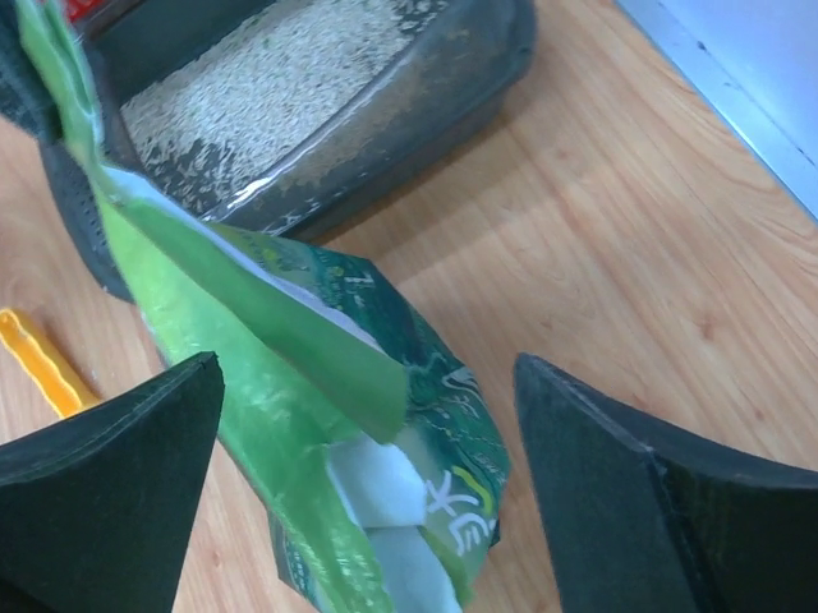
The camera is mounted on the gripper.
Decreasing the gripper's distance from the yellow scoop at [27, 344] requires a lateral move to the left.
In camera directions, the green bag at [336, 433] must be moved to the yellow scoop at [27, 344] by 266 mm to the left, 4 mm up and 282 mm forward.
